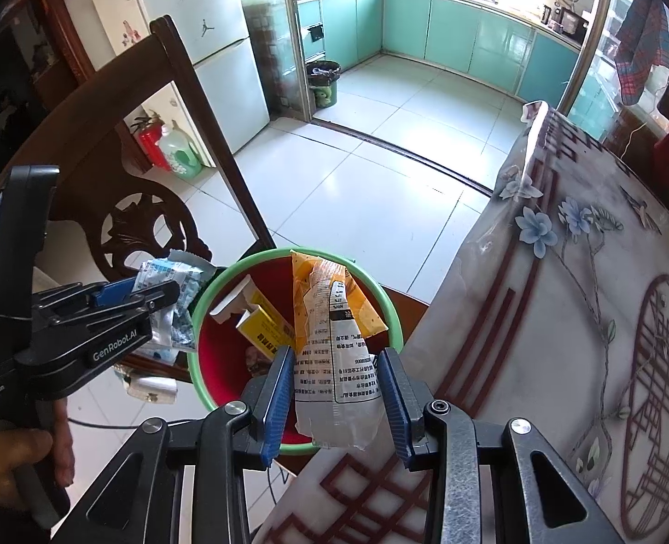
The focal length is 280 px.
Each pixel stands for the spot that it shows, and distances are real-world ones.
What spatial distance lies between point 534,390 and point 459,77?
102.80 inches

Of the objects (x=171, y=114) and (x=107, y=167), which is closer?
(x=107, y=167)

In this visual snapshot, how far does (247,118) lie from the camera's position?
139.7cm

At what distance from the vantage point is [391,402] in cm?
8.8

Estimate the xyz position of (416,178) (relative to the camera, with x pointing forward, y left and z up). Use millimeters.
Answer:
(1289, -399, 455)

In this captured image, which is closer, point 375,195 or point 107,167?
point 107,167

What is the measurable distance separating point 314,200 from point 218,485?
127.6 centimetres

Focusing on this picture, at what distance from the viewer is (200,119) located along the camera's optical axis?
33.3cm

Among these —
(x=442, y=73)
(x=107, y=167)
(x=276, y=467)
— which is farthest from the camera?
(x=442, y=73)

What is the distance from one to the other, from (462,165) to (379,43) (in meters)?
1.705

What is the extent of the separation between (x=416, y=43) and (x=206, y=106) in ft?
8.268

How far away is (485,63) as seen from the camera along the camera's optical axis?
63.56 inches

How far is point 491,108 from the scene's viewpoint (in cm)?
161.5

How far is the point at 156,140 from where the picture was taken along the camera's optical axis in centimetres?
124.8

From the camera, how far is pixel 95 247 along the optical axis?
10.84 inches

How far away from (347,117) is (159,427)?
70.89 inches

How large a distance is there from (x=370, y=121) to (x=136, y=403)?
1.921 m

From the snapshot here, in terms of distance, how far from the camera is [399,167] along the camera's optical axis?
132.9 centimetres

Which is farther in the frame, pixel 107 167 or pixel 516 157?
pixel 516 157

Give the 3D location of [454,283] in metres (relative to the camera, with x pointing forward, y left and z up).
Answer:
(0.251, -0.113, -0.011)

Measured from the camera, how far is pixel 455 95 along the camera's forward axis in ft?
5.535

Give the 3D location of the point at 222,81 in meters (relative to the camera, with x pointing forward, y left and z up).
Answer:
(1.092, 0.558, 0.949)

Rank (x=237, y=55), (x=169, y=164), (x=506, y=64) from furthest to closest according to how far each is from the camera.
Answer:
(x=506, y=64) → (x=169, y=164) → (x=237, y=55)
